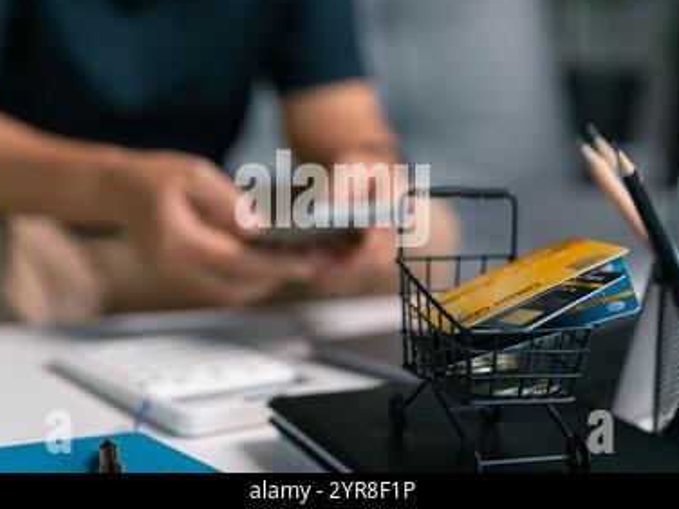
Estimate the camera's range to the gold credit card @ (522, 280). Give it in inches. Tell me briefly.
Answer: The camera is separated from the gold credit card @ (522, 280) by 24.8 inches.
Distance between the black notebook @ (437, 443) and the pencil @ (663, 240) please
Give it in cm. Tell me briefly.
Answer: Taking depth into account, the black notebook @ (437, 443) and the pencil @ (663, 240) are 14.0 centimeters apart.
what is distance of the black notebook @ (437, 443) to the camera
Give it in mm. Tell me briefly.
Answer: The estimated depth of the black notebook @ (437, 443) from the camera is 654 millimeters.
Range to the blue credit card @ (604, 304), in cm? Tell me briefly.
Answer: From the lens, the blue credit card @ (604, 304) is about 61.0 centimeters away.
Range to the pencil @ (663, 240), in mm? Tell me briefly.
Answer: The distance from the camera to the pencil @ (663, 240) is 678 millimeters.
